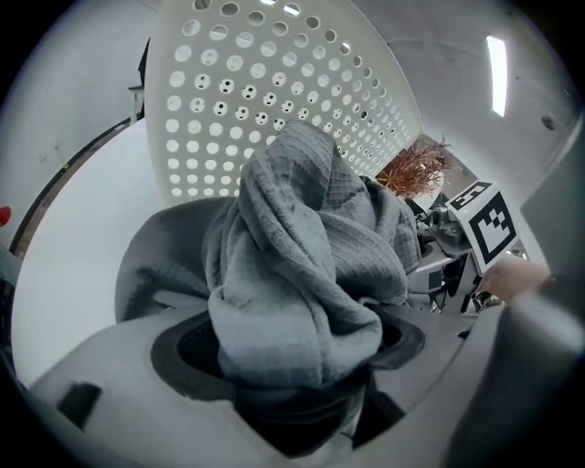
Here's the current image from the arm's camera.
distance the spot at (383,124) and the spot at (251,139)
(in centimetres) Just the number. 16.5
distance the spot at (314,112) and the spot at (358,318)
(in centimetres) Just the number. 16.2
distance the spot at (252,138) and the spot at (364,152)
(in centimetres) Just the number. 15.4
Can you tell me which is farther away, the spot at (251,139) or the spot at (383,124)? spot at (383,124)
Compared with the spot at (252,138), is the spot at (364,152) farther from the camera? yes
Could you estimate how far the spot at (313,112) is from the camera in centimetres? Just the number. 10.1
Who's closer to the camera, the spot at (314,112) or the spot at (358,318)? spot at (358,318)
